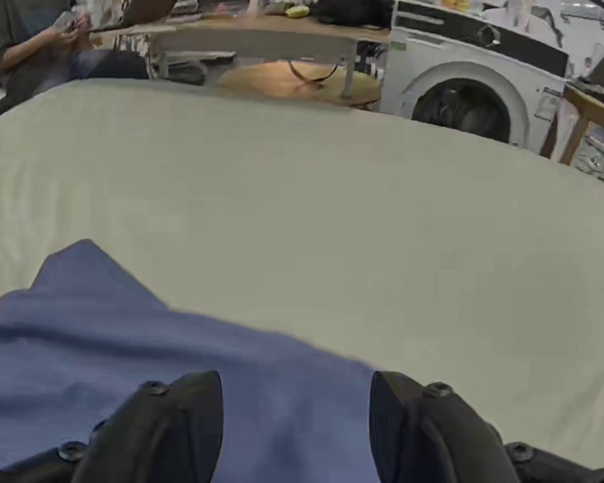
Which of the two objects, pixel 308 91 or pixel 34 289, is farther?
pixel 308 91

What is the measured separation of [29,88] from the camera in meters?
0.93

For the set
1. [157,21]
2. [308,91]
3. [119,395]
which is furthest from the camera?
[308,91]

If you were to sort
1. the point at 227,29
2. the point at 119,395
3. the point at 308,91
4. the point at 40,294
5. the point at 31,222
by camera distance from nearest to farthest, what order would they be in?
the point at 119,395, the point at 40,294, the point at 31,222, the point at 227,29, the point at 308,91

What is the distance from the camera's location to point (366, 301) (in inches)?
11.40

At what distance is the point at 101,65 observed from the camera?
108.1 cm

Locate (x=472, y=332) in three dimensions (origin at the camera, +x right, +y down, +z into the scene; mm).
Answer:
(160, 86, 268)

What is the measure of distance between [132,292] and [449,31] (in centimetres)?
101.1

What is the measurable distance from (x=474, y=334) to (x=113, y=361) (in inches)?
12.23

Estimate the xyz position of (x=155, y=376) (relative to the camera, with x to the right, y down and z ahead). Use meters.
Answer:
(-0.105, 0.098, 0.202)

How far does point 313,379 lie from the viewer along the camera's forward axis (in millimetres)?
208

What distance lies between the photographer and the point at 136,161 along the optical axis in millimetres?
452

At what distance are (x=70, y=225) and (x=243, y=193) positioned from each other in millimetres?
230

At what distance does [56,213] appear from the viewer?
0.35 m

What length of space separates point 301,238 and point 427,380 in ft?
0.63

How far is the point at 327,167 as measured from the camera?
475mm

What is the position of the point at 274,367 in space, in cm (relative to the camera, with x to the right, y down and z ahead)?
(-1.9, 8.7, 21.0)

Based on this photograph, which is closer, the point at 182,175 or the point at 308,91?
the point at 182,175

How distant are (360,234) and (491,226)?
0.20 metres

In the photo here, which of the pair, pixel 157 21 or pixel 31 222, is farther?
pixel 157 21

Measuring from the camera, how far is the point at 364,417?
0.634 feet

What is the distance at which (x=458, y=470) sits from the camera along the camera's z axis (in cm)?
5.6

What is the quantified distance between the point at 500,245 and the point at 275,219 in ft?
0.95
